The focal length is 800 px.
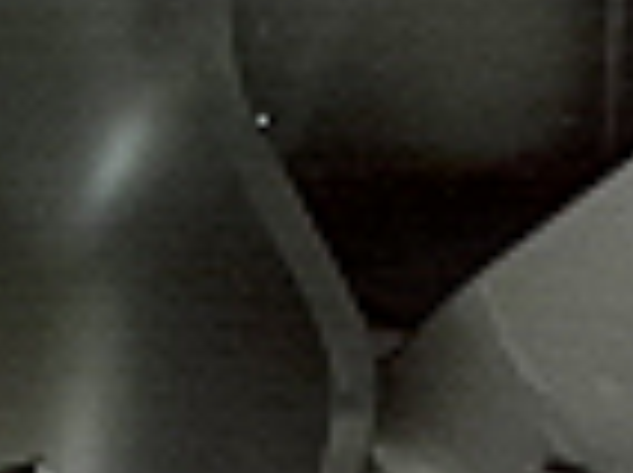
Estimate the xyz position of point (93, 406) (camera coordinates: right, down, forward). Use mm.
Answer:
(-46, 35, 162)

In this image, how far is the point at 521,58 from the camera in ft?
0.926

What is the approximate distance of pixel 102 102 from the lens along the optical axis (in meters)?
0.151

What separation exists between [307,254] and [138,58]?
51 mm

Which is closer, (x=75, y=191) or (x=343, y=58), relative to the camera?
(x=75, y=191)

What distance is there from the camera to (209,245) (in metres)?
0.155

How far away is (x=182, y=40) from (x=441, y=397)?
0.282 feet

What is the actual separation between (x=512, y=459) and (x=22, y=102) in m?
0.110

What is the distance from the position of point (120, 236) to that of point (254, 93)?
0.237 feet

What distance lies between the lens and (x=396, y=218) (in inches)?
10.34

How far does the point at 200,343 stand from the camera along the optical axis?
15.7 cm

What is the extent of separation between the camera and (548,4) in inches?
11.22

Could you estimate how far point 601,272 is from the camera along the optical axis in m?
0.146

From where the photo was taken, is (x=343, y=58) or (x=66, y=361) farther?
(x=343, y=58)

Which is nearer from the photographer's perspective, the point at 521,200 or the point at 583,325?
the point at 583,325

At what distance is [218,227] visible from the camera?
154 millimetres

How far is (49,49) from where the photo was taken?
141 mm

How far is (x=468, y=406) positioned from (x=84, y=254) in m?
0.078

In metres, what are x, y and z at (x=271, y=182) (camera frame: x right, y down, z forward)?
(-0.009, -0.010, 0.158)

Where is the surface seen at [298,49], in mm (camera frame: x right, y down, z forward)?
(-5, -51, 220)
